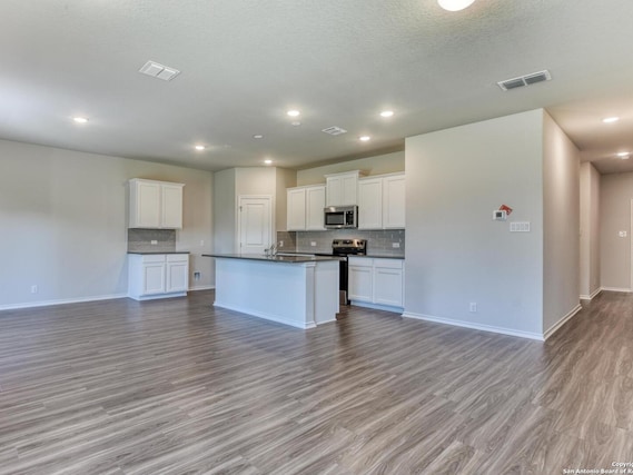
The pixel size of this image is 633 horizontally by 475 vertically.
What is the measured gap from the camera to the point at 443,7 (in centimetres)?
246

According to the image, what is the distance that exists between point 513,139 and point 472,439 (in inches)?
147

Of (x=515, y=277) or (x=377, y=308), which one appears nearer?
(x=515, y=277)

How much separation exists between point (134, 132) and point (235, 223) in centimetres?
309

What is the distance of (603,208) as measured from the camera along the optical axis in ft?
29.3

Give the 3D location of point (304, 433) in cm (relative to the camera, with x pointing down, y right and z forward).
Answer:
(122, -8, 225)

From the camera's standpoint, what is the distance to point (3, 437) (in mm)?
2122

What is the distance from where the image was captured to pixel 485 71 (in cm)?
345

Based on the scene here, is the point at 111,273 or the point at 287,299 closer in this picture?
the point at 287,299

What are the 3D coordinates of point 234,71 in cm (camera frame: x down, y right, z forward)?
(-157, -78, 341)

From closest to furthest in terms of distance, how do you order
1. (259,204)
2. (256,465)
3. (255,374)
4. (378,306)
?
(256,465)
(255,374)
(378,306)
(259,204)

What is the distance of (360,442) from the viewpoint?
2174 millimetres

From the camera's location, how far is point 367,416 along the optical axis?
8.16 feet

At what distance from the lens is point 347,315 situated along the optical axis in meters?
5.73

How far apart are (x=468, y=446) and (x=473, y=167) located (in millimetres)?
3741

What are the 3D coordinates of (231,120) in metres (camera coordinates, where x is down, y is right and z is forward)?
(-1.58, -1.15, 4.87)

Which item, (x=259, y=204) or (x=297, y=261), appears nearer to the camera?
(x=297, y=261)

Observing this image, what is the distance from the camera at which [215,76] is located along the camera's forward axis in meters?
3.50

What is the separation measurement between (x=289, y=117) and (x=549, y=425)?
13.4 feet

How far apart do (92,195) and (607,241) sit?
1138cm

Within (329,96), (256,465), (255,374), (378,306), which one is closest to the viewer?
(256,465)

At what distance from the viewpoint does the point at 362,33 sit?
279 cm

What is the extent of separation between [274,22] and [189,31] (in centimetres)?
66
